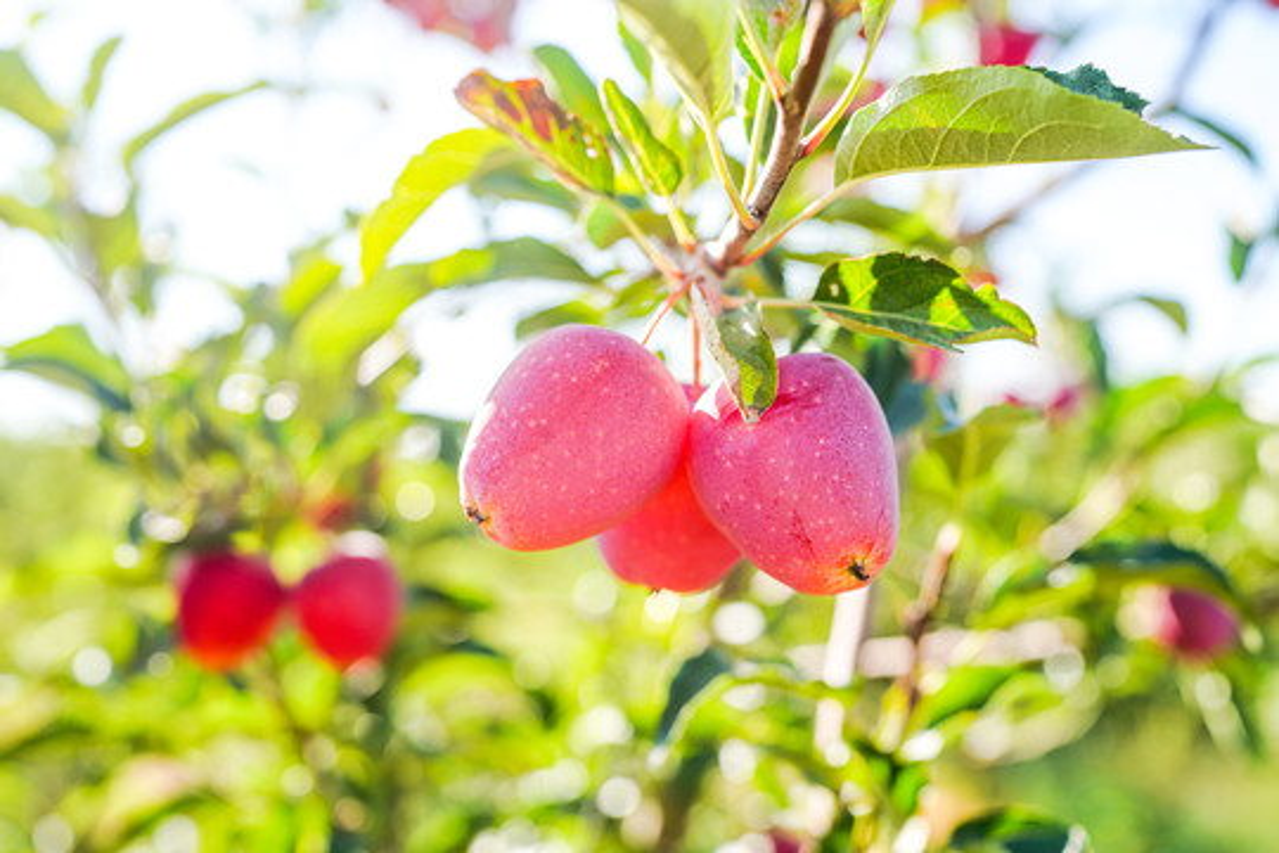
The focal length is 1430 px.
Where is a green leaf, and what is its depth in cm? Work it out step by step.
Location: (988, 124)
Edge pixels: (846, 129), (1192, 143)
Size in the image = √((1192 - 846)² + (143 - 129)²) = 346 px
Physical size ≈ 7.0 cm
Distance from the camera = focal length · physical size / size in the image = 1430 · 7.0 / 346 = 28.9 cm
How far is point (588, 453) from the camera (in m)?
0.307
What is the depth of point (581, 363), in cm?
31.6
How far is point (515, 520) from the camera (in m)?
0.309
